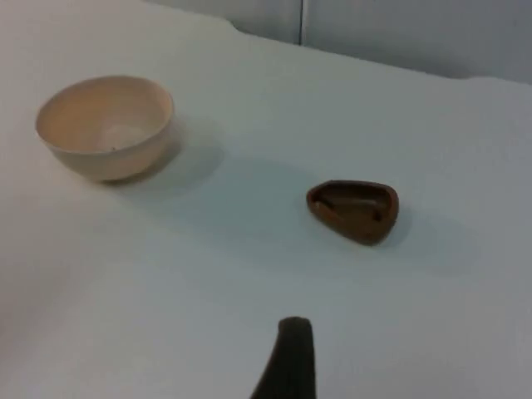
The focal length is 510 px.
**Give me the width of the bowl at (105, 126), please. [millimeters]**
142

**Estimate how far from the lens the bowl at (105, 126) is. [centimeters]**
63.0

